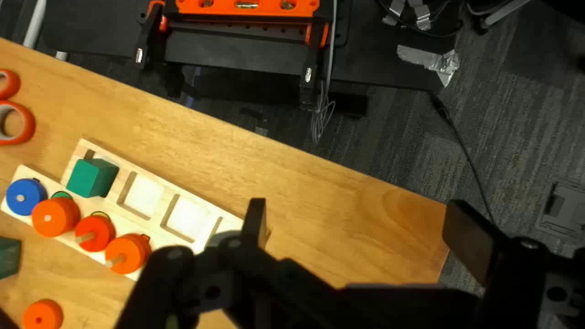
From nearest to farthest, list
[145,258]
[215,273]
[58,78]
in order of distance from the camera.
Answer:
[215,273] → [145,258] → [58,78]

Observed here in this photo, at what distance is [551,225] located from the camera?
115.2 cm

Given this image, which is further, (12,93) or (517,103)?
(517,103)

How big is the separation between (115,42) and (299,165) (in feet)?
1.212

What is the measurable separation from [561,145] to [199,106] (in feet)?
4.099

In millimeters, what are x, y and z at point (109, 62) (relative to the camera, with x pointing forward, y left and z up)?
(1297, 714, 403)

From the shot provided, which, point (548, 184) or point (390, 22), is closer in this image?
point (390, 22)

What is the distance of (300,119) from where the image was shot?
1171mm

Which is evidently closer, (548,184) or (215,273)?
(215,273)

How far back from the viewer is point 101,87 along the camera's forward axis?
0.355 m

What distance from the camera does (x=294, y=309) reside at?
0.081m

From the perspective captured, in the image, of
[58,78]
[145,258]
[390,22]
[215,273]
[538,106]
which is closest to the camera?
[215,273]

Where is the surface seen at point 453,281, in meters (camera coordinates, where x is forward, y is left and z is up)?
(1.194, -0.565, -0.410)

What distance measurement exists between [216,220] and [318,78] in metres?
0.251

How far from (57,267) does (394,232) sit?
0.359m

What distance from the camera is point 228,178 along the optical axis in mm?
347

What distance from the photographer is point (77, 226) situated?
1.099 feet

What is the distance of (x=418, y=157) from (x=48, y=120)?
1.067 m

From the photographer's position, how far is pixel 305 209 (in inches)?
13.46

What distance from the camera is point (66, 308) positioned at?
1.189 ft

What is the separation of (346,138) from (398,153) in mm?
190

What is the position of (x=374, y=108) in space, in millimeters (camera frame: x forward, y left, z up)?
(1170, -278, 201)

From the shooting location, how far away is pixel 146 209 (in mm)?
352
